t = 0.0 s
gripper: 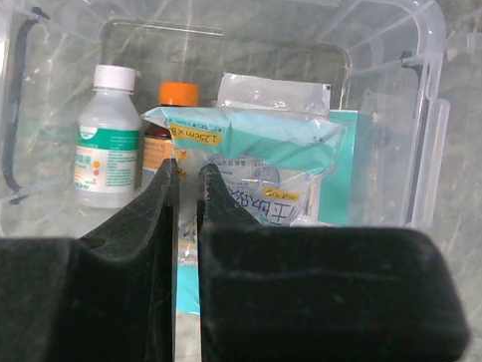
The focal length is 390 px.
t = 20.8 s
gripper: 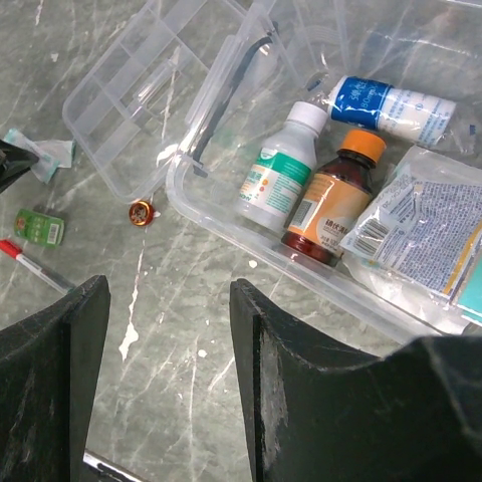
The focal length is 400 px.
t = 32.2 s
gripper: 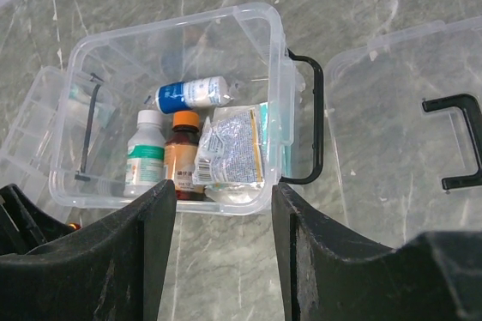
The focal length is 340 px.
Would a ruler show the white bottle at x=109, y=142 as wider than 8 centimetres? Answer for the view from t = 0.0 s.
No
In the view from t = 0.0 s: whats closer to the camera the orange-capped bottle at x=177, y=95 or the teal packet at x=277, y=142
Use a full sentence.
The nearer to the camera, of the orange-capped bottle at x=177, y=95 and the teal packet at x=277, y=142, is the teal packet.
